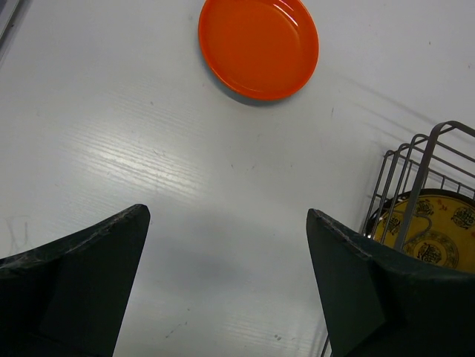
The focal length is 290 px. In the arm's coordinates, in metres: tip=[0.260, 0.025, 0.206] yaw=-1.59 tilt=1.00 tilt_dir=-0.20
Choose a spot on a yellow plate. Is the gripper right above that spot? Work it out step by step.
Yellow plate: at (446, 245)
Spot straight below the gripper: (188, 210)
Error right in the image ≈ 0.273 m
Error up in the image ≈ -0.039 m
Image right, in the arm's axes = (cos(yaw), sin(yaw)) = (cos(-1.59), sin(-1.59)) = (-0.019, -1.000)
Image up, in the arm's axes = (-sin(yaw), cos(yaw)) = (1.000, -0.019)
Move = error right × image right + error up × image up = 0.273 × (-0.019, -1.000) + (-0.039) × (1.000, -0.019) = (-0.044, -0.272) m
New position = tip + move = (0.260, 0.025) + (-0.044, -0.272) = (0.216, -0.247) m
Length of the move = √((-0.044)² + (-0.272)²) = 0.276 m
Lined up (within 0.02 m)? 0.276 ≥ 0.02, so no
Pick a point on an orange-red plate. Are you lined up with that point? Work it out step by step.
Orange-red plate: at (260, 44)
Spot straight below the gripper: (188, 210)
Error right in the image ≈ 0.083 m
Error up in the image ≈ 0.206 m
Image right, in the arm's axes = (cos(yaw), sin(yaw)) = (cos(-1.59), sin(-1.59)) = (-0.019, -1.000)
Image up, in the arm's axes = (-sin(yaw), cos(yaw)) = (1.000, -0.019)
Move = error right × image right + error up × image up = 0.083 × (-0.019, -1.000) + 0.206 × (1.000, -0.019) = (0.204, -0.087) m
New position = tip + move = (0.260, 0.025) + (0.204, -0.087) = (0.464, -0.062) m
Length of the move = √(0.204² + (-0.087)²) = 0.222 m
Lined up (within 0.02 m)? 0.222 ≥ 0.02, so no
